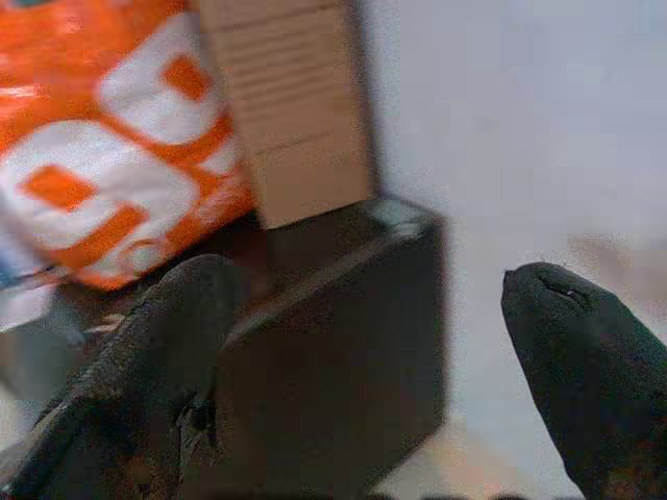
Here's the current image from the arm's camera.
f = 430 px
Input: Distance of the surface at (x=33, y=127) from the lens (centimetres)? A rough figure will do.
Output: 45cm.
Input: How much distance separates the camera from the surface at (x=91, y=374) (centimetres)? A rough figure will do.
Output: 6cm.
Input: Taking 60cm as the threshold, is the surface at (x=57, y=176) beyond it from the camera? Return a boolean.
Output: False
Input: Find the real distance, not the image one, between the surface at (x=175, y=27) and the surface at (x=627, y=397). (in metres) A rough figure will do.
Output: 0.57m.
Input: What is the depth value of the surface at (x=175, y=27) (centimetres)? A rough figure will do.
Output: 49cm.
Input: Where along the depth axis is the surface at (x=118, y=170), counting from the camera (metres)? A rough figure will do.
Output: 0.50m.
